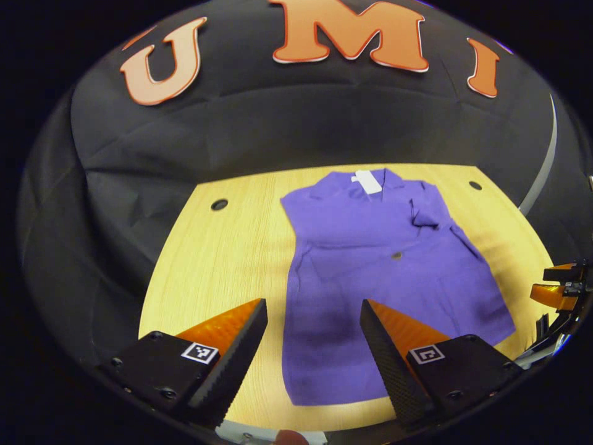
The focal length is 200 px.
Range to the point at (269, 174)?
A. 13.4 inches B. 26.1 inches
B
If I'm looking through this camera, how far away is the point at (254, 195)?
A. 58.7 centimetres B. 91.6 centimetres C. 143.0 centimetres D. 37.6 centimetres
A
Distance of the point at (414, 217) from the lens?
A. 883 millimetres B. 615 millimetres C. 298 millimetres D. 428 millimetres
D
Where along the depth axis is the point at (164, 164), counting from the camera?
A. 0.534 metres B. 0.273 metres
A
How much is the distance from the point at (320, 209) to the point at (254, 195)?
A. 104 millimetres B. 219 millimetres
B
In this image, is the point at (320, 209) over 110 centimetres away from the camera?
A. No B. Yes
A
